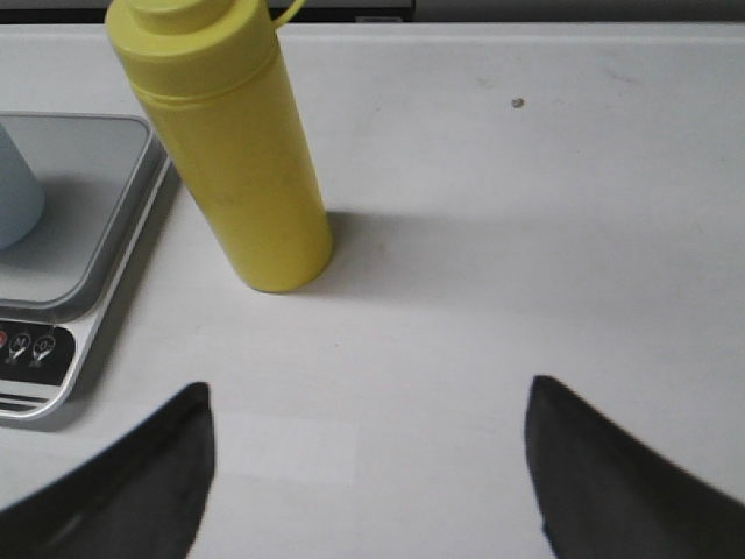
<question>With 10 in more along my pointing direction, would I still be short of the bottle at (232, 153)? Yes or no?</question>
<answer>No.</answer>
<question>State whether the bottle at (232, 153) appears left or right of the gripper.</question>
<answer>left</answer>
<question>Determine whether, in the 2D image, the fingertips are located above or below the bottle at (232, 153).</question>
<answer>Below.</answer>
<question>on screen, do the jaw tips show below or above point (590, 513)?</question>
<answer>Above.</answer>
